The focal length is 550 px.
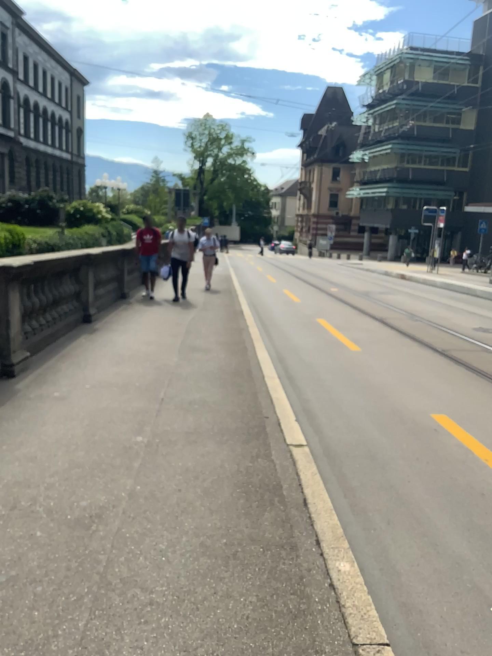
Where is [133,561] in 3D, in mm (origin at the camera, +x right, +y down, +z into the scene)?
(-514, 1105, 2537)

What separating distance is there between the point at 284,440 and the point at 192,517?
1370 millimetres

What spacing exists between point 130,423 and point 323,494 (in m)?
1.73

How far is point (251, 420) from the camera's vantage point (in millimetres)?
4703

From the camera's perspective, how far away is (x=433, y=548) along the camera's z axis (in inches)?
117

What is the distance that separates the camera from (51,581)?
2.35 metres

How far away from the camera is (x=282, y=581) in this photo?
2.46 metres

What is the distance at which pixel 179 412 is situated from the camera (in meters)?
4.73

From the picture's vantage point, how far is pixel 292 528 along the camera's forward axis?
295 centimetres

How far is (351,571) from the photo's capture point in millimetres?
2586

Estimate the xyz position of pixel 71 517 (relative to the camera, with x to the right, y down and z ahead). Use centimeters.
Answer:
(-91, 103, 288)

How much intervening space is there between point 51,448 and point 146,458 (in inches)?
26.0

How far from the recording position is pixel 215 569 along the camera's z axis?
8.28ft

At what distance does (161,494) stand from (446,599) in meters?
1.59

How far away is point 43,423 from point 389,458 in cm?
268

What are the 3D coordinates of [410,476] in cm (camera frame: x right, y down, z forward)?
(117, 110, 391)

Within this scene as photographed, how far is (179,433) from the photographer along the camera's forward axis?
4246 millimetres
